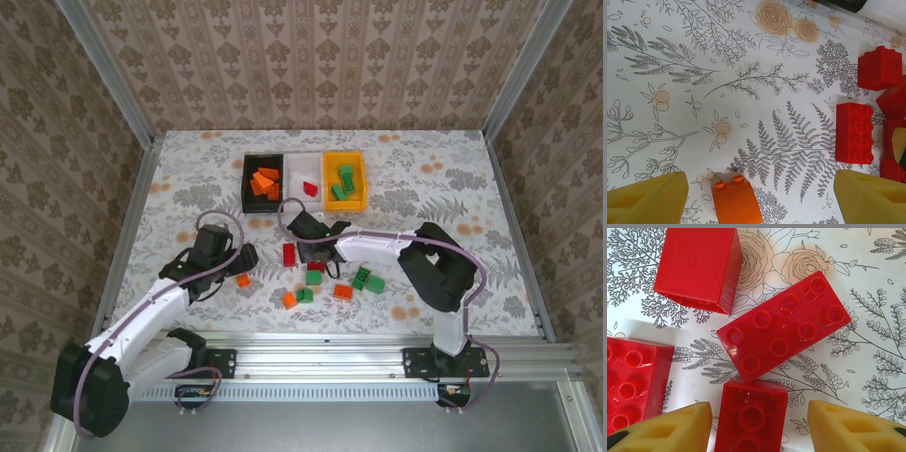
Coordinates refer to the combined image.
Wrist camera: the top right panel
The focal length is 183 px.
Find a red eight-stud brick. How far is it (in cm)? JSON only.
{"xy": [854, 133], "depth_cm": 18.9}
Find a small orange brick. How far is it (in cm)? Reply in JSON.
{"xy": [736, 200], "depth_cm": 13.9}
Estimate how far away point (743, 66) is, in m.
0.178
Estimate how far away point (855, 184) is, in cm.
7.5
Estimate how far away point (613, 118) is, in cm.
14.0
